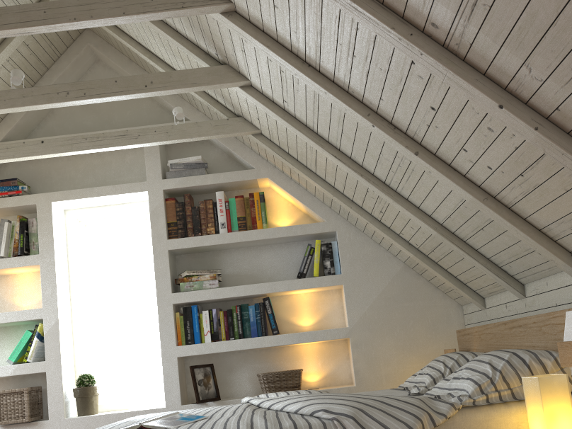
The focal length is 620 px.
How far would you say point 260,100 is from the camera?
285cm

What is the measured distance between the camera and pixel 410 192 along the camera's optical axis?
103 inches

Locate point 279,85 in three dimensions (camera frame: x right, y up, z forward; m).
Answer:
(-0.02, 0.52, 2.60)

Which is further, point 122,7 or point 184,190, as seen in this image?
point 184,190

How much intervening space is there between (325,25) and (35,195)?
2.66 metres

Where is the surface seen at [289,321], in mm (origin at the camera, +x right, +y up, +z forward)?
(20, -673, 3889)

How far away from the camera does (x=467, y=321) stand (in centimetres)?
357

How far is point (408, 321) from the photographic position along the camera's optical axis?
366 cm

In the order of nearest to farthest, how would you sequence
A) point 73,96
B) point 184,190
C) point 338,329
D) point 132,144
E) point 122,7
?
point 122,7
point 73,96
point 132,144
point 338,329
point 184,190

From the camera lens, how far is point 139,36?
3463 millimetres

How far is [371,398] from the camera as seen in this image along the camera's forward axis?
1.91 meters

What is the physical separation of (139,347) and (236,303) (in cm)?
73

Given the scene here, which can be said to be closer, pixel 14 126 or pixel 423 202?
pixel 423 202

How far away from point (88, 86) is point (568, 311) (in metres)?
2.17

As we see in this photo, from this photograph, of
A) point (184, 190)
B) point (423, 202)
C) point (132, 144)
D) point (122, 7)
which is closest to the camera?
point (122, 7)

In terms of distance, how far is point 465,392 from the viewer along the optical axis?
2.03m

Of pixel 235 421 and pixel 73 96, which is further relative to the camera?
pixel 73 96

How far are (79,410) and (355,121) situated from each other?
2481mm

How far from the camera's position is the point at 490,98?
1.54 metres

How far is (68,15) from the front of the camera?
7.36 ft

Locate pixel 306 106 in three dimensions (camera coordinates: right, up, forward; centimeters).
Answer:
(8, 44, 261)

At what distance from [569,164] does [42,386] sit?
3428mm

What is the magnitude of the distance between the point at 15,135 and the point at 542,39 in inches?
142
